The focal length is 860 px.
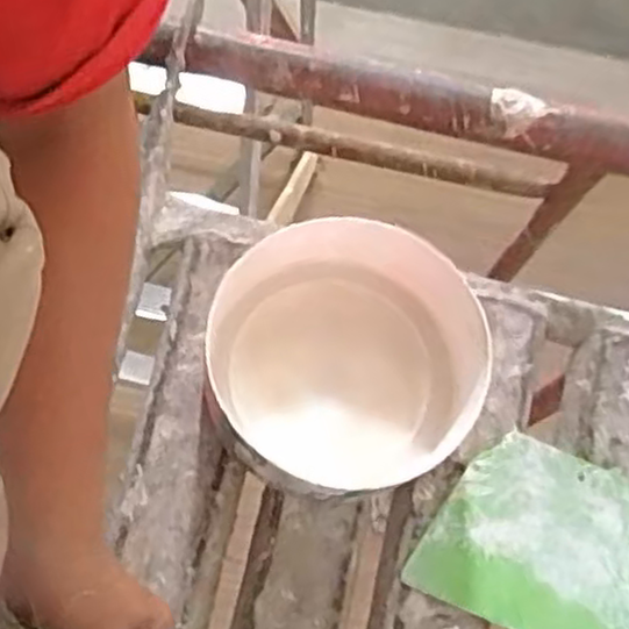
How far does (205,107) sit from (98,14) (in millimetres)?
404

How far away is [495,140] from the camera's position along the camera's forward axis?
2.369 feet

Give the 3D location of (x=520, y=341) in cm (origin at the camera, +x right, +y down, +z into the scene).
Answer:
(14.3, 2.1, 64.2)

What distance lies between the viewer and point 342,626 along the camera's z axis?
0.568 metres

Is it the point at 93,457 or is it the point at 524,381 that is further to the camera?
the point at 524,381

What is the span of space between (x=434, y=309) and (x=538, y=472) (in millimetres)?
131

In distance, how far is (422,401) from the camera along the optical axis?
0.608 meters

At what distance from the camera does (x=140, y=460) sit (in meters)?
0.575

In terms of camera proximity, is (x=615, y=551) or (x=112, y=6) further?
(x=615, y=551)

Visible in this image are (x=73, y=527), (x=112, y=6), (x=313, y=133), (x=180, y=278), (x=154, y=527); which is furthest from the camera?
(x=313, y=133)

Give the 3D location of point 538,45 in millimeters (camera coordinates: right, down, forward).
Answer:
(622, -754, 2712)

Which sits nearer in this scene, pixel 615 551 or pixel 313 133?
pixel 615 551

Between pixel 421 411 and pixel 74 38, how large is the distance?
0.353 m

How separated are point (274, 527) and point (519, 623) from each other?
6.63 inches

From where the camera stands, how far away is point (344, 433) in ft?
1.995

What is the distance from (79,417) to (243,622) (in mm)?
206

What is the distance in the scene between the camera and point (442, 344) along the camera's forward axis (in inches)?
23.85

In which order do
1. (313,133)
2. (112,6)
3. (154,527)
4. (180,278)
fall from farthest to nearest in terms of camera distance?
(313,133) > (180,278) > (154,527) > (112,6)

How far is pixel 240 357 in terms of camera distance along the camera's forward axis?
2.002ft

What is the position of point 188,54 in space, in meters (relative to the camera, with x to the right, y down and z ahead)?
(-0.100, -0.200, 0.689)

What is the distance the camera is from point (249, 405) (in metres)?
0.607

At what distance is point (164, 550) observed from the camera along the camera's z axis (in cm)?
56.1

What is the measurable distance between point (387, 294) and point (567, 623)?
0.245 metres
